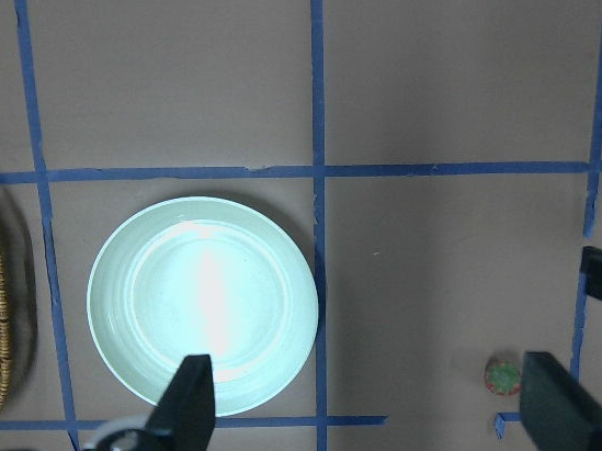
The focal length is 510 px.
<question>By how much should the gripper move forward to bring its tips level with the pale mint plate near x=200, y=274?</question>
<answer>The approach-axis offset between the TCP and the pale mint plate near x=200, y=274 is 28.6 cm.</answer>
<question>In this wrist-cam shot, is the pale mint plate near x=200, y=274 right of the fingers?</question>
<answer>No.</answer>
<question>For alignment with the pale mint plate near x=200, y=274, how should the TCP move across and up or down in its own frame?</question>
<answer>The sideways and vertical offset from the gripper's axis to the pale mint plate near x=200, y=274 is 13.2 cm to the left and 5.0 cm down.</answer>
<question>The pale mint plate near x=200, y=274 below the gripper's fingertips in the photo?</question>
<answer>No.</answer>
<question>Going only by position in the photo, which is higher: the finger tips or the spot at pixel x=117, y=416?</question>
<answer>In the photo, the finger tips appear higher than the spot at pixel x=117, y=416.</answer>
